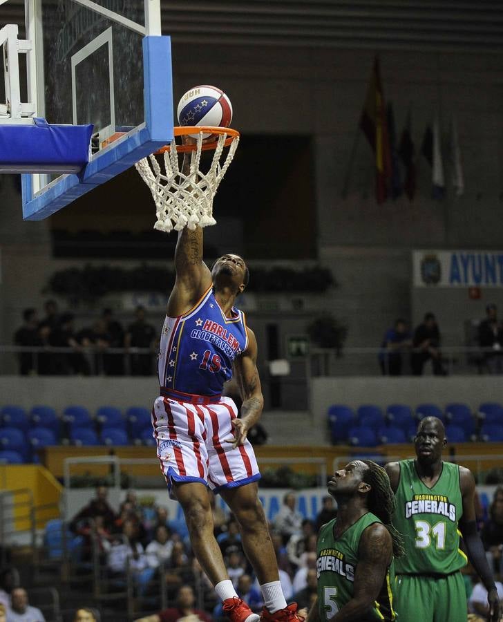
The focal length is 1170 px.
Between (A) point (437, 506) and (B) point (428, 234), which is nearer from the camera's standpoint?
(A) point (437, 506)

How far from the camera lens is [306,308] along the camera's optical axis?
2734 cm

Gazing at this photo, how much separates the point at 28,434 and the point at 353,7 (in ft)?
37.5

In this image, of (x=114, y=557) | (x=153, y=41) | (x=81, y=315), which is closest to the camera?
(x=153, y=41)

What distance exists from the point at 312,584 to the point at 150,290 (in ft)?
43.5

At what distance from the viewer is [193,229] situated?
263 inches

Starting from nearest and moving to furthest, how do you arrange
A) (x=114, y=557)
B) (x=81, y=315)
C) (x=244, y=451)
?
(x=244, y=451) → (x=114, y=557) → (x=81, y=315)

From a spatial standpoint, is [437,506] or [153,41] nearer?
[153,41]

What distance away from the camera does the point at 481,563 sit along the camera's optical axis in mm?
7469

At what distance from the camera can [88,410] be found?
22031 millimetres

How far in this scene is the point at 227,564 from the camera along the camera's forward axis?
14.5 metres

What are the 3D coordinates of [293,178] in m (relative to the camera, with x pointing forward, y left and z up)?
(29.47, -1.05, 3.33)

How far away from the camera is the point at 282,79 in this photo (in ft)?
92.9

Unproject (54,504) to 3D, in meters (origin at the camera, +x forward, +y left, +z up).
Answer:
(17.23, 2.89, -2.85)

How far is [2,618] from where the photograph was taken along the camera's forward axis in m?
10.8

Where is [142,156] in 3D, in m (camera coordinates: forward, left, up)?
(5.87, 0.54, 0.77)

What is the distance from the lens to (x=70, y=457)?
1909 centimetres

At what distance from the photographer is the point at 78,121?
655 cm

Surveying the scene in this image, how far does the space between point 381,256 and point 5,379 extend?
420 inches

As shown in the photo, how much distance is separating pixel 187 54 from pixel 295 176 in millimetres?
4123

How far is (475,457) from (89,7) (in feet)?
46.1

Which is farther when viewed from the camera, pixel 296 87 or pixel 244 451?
pixel 296 87

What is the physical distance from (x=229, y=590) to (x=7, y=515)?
12.1 m
